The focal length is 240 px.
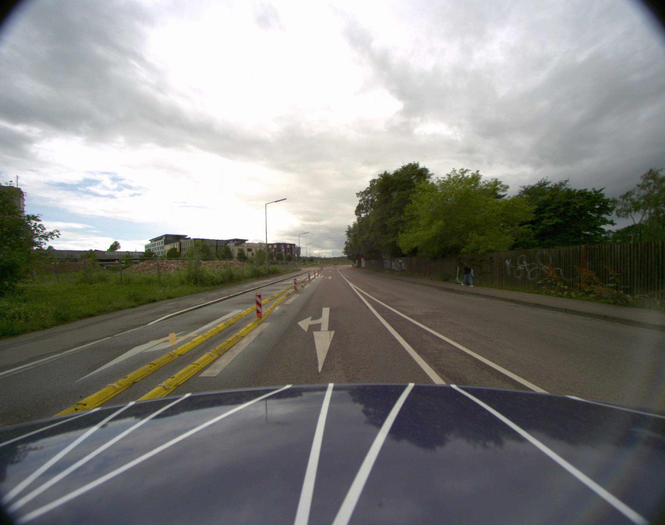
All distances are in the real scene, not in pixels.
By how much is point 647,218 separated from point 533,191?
2101 cm

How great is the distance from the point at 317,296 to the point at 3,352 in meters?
9.36

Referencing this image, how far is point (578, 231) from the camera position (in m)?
45.9

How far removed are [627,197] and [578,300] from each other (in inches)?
2765

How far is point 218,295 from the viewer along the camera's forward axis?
41.4 ft

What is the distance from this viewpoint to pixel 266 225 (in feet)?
87.7

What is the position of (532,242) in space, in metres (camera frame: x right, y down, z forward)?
(36.61, -3.72, 43.71)

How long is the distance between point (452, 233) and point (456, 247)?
3.44 feet

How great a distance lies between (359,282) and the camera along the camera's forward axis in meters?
19.9

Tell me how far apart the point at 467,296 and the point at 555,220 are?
2003 inches

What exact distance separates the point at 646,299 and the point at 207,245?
74775 millimetres

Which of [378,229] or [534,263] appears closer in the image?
[534,263]

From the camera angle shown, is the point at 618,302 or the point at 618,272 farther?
the point at 618,272

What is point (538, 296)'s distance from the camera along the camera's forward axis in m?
10.6

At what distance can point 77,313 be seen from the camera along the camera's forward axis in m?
6.92

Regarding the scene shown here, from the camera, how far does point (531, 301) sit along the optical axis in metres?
9.49

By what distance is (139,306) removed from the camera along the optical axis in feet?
29.7

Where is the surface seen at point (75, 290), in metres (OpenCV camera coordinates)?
(-15.66, 1.69, 14.42)

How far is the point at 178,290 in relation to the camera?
13.0m

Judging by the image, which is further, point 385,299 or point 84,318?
point 385,299

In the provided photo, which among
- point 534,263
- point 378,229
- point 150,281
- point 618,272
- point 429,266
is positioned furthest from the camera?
point 378,229

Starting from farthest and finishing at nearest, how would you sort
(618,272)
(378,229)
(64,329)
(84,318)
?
(378,229), (618,272), (84,318), (64,329)

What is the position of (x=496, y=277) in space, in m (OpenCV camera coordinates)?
(9.32, 0.83, 13.55)
